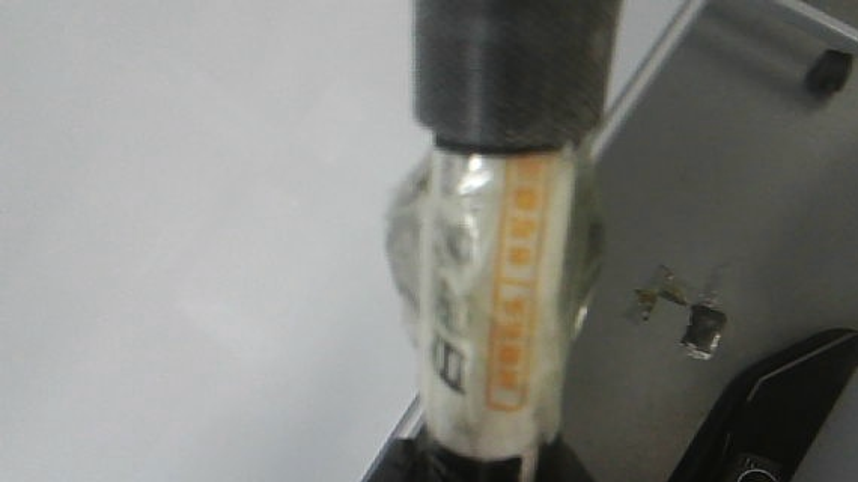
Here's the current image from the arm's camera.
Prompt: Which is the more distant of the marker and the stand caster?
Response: The stand caster

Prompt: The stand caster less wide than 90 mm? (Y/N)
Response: Y

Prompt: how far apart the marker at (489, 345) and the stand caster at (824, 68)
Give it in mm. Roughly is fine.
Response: 1153 mm

